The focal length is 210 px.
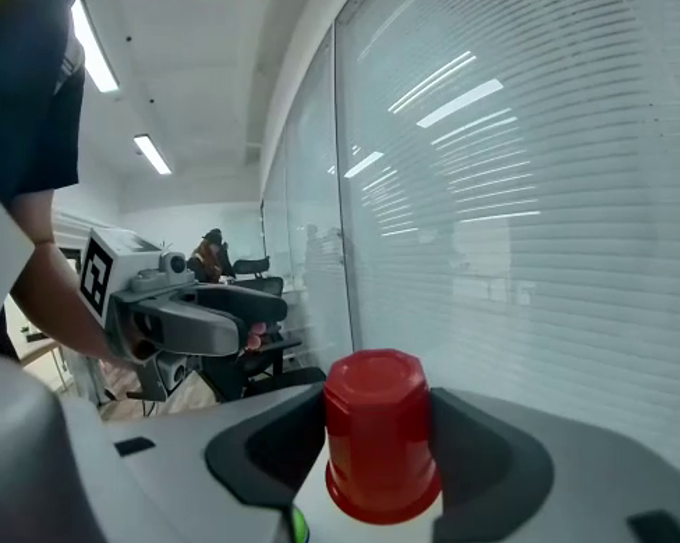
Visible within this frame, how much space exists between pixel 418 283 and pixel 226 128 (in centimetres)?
410.4

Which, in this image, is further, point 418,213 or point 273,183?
point 273,183

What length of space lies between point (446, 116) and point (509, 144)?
0.534ft

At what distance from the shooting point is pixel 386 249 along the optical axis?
0.598 m

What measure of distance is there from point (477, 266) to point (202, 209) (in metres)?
4.929

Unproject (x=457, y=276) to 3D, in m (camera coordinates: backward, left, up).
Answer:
(-0.392, -0.243, -0.008)

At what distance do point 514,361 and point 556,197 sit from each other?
0.974 feet

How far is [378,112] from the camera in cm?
55.7

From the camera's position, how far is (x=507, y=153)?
26.8 centimetres

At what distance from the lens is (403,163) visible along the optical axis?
494 millimetres

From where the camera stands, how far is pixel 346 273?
0.815m

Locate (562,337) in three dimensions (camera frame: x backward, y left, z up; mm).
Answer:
(-212, -347, -102)

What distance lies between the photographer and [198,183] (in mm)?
3906

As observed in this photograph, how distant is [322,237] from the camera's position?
1.018 m

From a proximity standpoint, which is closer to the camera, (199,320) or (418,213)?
(199,320)

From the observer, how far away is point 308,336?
154.3 cm

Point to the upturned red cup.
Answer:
(378, 436)

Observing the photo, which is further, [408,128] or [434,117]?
[408,128]
